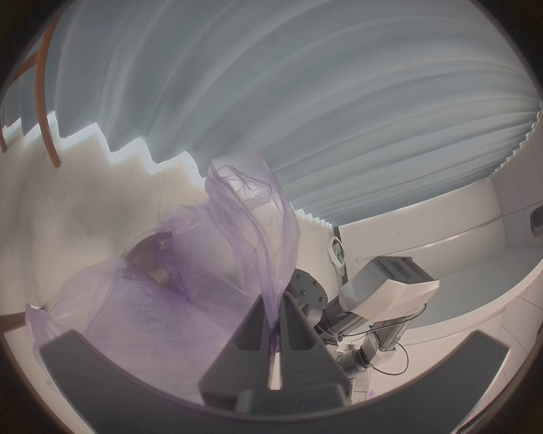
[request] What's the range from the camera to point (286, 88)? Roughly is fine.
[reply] Point (286, 88) appears at a camera distance of 29 centimetres.
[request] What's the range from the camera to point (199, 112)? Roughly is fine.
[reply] Point (199, 112) appears at a camera distance of 33 centimetres.
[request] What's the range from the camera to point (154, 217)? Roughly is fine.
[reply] Point (154, 217) appears at a camera distance of 42 centimetres.
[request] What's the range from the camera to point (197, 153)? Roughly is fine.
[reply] Point (197, 153) appears at a camera distance of 49 centimetres.
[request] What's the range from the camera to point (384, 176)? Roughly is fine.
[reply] Point (384, 176) appears at a camera distance of 74 centimetres.
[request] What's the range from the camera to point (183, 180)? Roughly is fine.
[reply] Point (183, 180) appears at a camera distance of 55 centimetres.
